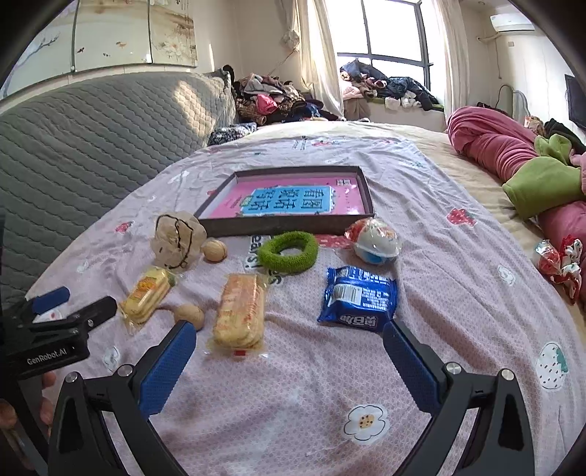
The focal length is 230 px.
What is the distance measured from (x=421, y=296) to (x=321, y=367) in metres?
0.126

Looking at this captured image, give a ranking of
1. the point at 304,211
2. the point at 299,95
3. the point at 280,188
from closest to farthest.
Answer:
the point at 304,211
the point at 280,188
the point at 299,95

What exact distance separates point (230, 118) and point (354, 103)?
1.573 meters

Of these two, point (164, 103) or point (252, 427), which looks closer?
point (252, 427)

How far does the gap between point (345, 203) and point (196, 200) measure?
34.0 centimetres

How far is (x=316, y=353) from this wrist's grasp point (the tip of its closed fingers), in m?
0.068

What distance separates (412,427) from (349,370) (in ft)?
0.242

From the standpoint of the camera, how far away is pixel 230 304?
0.656 feet

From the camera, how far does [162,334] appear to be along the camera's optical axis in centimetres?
20.6

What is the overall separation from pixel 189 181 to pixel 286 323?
57.9 cm

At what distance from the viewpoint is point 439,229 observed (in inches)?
11.69

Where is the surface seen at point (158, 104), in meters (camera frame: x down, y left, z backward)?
(-0.736, 0.642, -0.762)

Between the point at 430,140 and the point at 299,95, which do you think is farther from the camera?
the point at 299,95

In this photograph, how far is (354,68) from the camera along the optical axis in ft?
6.734

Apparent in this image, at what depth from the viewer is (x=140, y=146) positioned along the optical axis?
2.300ft

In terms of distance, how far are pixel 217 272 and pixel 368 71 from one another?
10.669ft

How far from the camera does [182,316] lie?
8.12 inches

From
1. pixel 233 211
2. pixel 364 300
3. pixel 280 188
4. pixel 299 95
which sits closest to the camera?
pixel 364 300

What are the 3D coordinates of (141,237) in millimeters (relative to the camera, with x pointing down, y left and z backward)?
(-37, 297, -376)

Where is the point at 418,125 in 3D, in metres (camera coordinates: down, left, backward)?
(-1.648, -1.607, -2.147)

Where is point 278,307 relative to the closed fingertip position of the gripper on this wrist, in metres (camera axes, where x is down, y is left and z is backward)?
(0.015, 0.014, -0.093)

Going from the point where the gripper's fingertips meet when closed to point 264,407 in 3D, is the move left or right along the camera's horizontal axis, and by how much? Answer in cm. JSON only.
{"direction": "left", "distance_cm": 2.1}

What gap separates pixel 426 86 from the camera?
218.0 cm

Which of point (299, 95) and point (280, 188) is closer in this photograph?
point (280, 188)

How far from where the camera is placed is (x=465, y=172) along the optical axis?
52.3 centimetres

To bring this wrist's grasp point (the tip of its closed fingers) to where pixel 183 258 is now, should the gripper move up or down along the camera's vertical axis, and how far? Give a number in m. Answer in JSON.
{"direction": "up", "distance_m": 0.033}

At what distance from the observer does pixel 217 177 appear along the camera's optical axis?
586 millimetres
